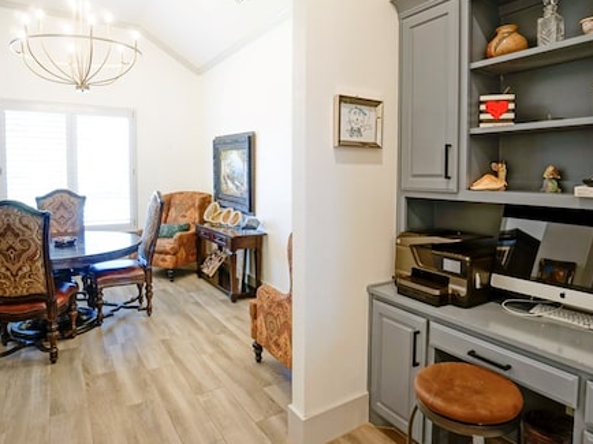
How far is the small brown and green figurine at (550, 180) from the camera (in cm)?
199.8
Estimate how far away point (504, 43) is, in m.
1.992
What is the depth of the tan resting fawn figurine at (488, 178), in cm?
208.4
